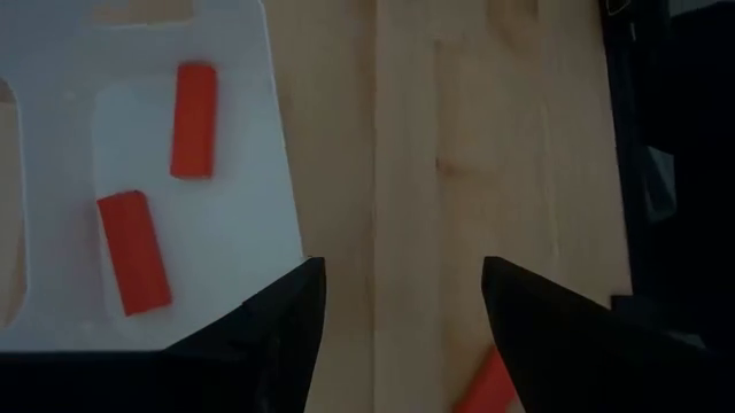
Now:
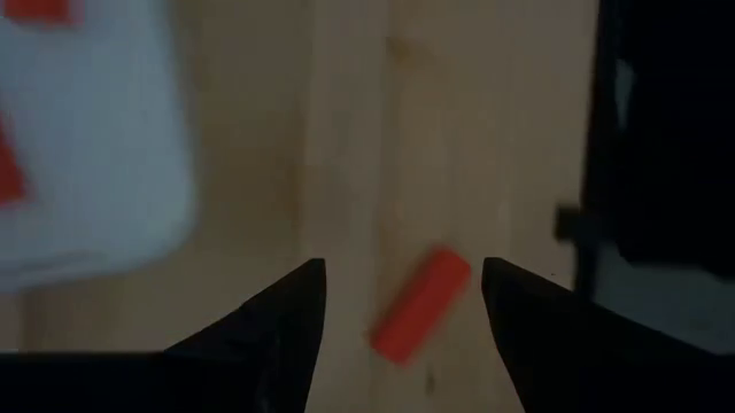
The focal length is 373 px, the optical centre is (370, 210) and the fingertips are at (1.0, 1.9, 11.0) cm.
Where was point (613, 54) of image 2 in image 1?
[636, 146]
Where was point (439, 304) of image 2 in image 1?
[504, 396]
